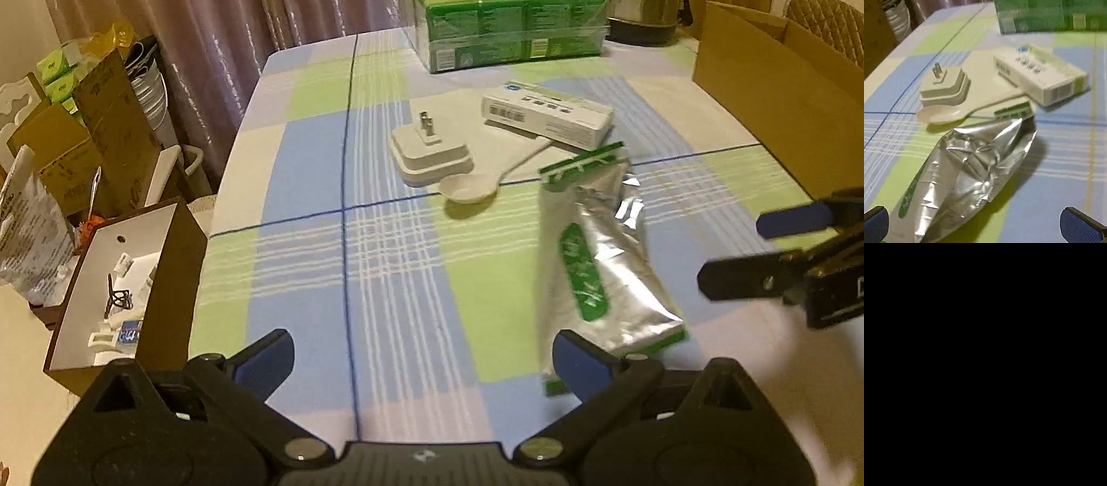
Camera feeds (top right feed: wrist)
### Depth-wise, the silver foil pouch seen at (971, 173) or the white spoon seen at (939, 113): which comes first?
silver foil pouch

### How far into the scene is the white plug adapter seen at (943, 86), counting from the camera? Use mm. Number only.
346

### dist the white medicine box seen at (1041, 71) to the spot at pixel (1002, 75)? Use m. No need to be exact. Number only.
0.08

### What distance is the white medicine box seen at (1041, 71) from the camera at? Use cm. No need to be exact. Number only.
31

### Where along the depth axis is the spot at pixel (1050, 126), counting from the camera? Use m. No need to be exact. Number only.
0.29

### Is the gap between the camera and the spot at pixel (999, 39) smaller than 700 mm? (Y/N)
Y

